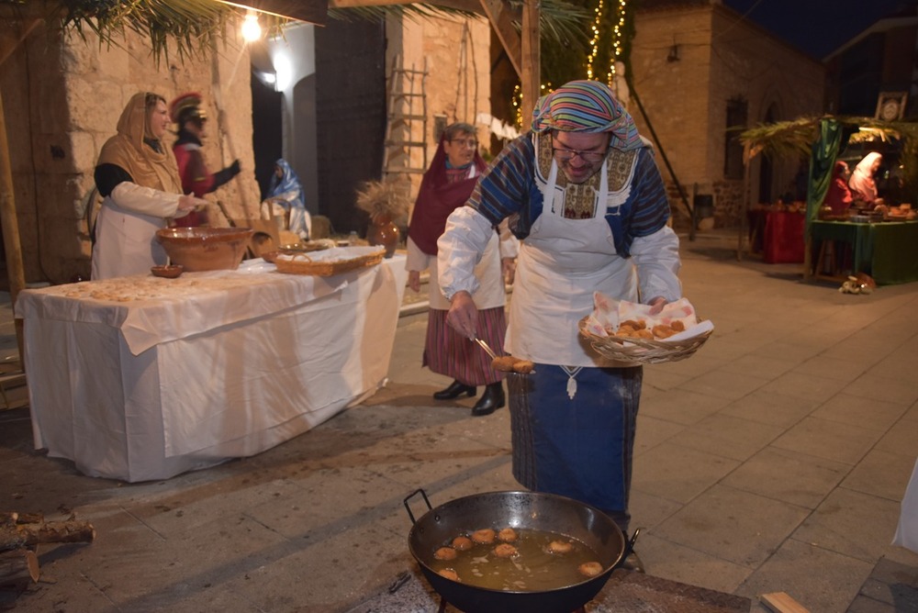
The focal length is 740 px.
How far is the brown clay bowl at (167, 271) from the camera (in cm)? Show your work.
Edges: (151, 273), (183, 270)
True size ≈ 16.7 cm
Size in pixels = √((183 - 151)² + (273 - 270)²) = 32 px
Distance = focal length × true size / size in pixels = 740 × 16.7 / 32 = 386.2 cm
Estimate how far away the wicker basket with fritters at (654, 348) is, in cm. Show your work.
Edges: (579, 335), (710, 336)
True size ≈ 37.6 cm
Size in pixels = √((710 - 579)² + (336 - 335)²) = 131 px
Distance = focal length × true size / size in pixels = 740 × 37.6 / 131 = 212.4 cm
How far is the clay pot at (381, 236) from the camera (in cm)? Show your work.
Edges: (385, 214), (385, 257)
True size ≈ 29.8 cm
Size in pixels = 257 - 214 = 43 px
Distance = focal length × true size / size in pixels = 740 × 29.8 / 43 = 512.8 cm
